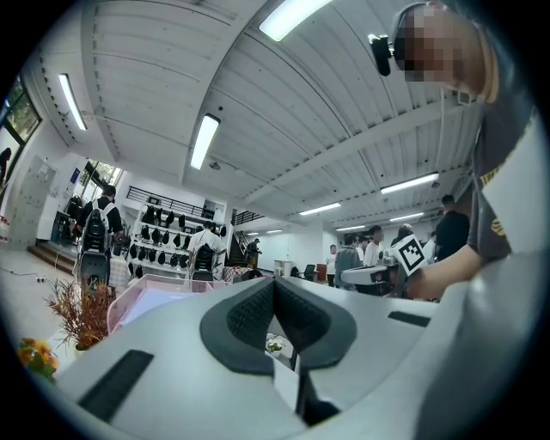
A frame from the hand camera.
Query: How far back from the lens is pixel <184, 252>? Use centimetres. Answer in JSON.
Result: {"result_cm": 231.3}
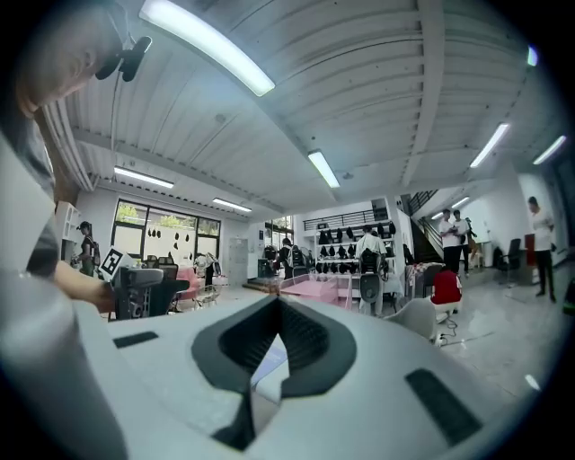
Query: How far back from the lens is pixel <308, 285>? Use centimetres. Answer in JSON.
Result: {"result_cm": 77.3}
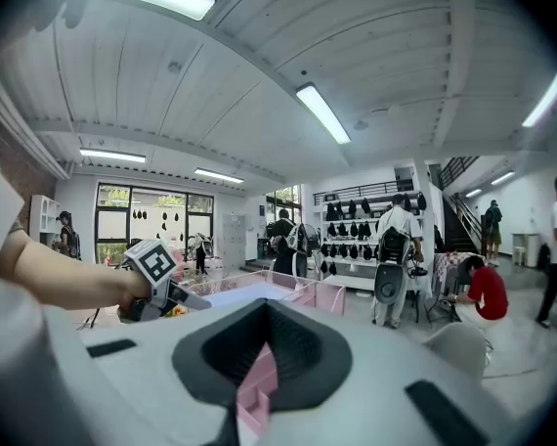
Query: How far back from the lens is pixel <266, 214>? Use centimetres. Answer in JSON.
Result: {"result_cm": 609.4}
